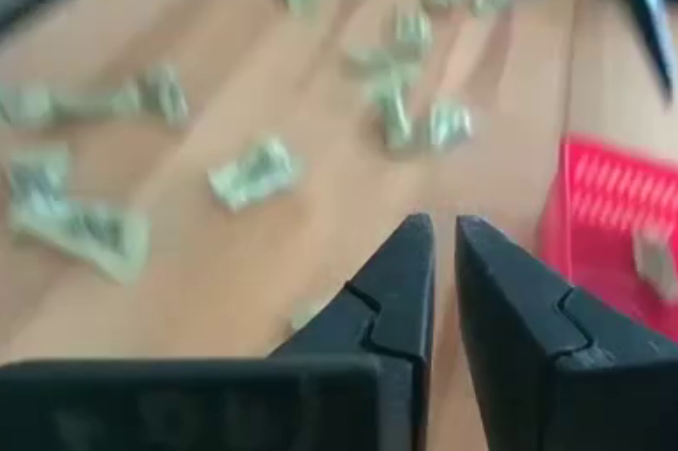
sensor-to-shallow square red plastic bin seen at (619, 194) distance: 35 cm
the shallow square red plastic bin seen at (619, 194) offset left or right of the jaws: right by 12 cm
